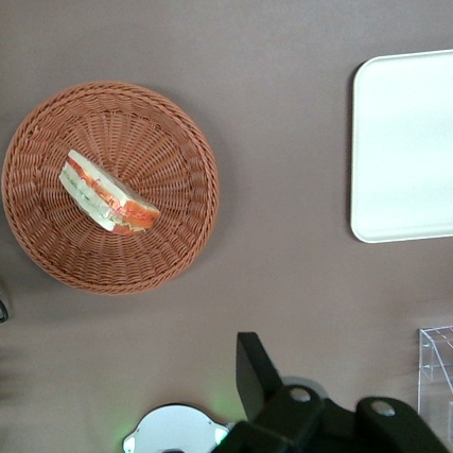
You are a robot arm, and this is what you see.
- Which one is physically more compact, the basket @ (123, 126) or the sandwich? Answer in JSON.
- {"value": "sandwich"}
- Determine if the tray @ (430, 110) sits right or left of the basket @ (123, 126) in the picture. Answer in JSON.
- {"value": "right"}
- Looking at this image, is the sandwich placed to the right or the left of the tray @ (430, 110)? Answer in JSON.
- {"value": "left"}
